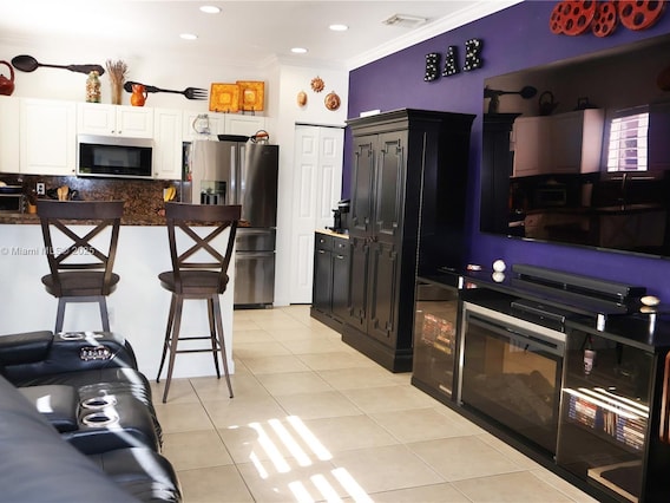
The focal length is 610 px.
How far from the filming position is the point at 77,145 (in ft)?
20.1

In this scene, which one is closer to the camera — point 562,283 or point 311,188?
point 562,283

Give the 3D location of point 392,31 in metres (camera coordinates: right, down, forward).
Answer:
(0.50, -1.93, 5.36)

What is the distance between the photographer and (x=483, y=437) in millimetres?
3370

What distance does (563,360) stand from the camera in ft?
9.51

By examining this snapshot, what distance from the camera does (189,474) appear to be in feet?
9.04

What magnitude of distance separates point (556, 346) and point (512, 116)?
163 cm

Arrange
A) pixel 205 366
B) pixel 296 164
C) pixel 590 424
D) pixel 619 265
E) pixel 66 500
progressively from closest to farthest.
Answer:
pixel 66 500 < pixel 590 424 < pixel 619 265 < pixel 205 366 < pixel 296 164

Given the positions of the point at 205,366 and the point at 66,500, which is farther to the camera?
the point at 205,366

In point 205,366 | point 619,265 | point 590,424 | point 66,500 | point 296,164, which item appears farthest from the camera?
point 296,164

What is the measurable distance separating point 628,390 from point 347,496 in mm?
1265

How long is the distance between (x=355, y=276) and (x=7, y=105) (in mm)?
3847

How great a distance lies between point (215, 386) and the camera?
3998mm

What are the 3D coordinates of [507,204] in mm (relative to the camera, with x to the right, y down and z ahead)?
(1111, -300, 3957)

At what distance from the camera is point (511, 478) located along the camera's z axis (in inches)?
114

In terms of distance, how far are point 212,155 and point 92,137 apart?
1.21 metres

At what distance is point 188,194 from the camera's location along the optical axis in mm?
6512

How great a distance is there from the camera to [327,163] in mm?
6898

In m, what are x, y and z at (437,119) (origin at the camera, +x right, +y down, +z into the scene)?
(0.72, -0.93, 4.35)

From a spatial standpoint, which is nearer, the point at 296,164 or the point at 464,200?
the point at 464,200

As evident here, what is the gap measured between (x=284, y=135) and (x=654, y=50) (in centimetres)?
425

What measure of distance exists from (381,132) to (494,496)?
9.18 ft

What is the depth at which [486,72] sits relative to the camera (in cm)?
449
